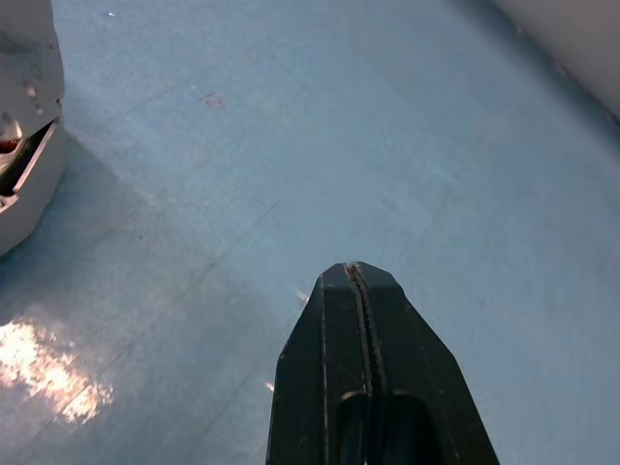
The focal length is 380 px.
What's the depth of the point at x=82, y=417 in this frame?
(A) 62 mm
(B) 30 mm
(C) 128 mm
(D) 266 mm
C
What's the depth of the point at x=262, y=112 in this frame?
(A) 886 mm
(B) 448 mm
(C) 226 mm
(D) 114 mm
C
What's the depth of the point at x=175, y=319 in this frame?
(A) 87 mm
(B) 153 mm
(C) 269 mm
B
What's the depth of the point at x=200, y=124 in this frame?
(A) 63 mm
(B) 113 mm
(C) 203 mm
(D) 36 mm
C
What's the depth of the point at x=222, y=362 in this frame?
(A) 70 mm
(B) 32 mm
(C) 151 mm
(D) 15 mm
C
What's the depth of the point at x=260, y=68 in this frame?
(A) 140 mm
(B) 243 mm
B
How far away does the point at x=378, y=363 sit from the point where this was shot?
(A) 40 mm
(B) 25 mm
(C) 104 mm
(D) 64 mm
D
